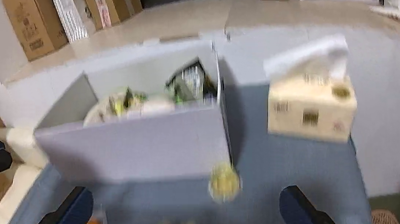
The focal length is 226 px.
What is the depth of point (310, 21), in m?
0.363
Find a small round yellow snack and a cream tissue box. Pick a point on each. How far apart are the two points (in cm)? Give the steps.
Small round yellow snack: at (224, 182), depth ≈ 27.3 cm
Cream tissue box: at (311, 107), depth ≈ 27.4 cm
Difference across the image ≈ 15.6 cm
Depth difference = 27.4 − 27.3 = 0.1 cm
Distance = √(difference across the image² + depth difference²) = √(15.6² + 0.1²) = 15.6 cm
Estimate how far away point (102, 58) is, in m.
0.514
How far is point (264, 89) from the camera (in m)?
0.437
